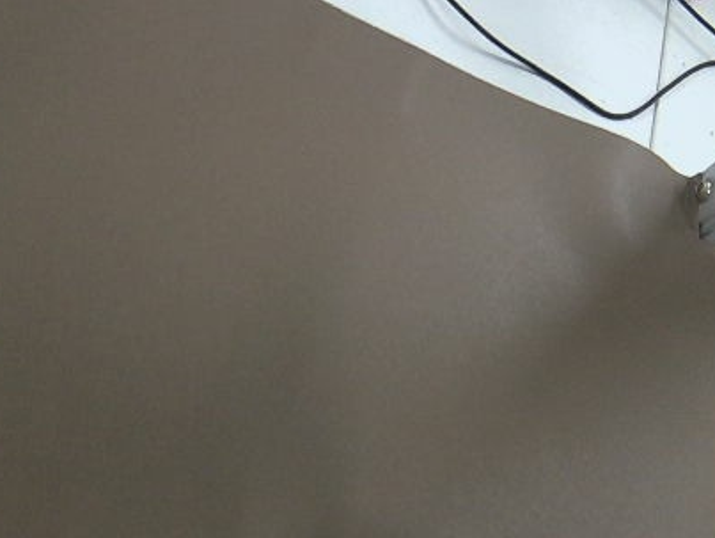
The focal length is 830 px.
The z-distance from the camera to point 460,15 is 46.8 cm.
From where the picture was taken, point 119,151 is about 28.1 cm away.
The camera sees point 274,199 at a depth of 28.9 cm.
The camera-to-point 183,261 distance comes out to 26.8 cm.
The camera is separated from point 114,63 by 29.8 cm.
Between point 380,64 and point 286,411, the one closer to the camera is point 286,411.
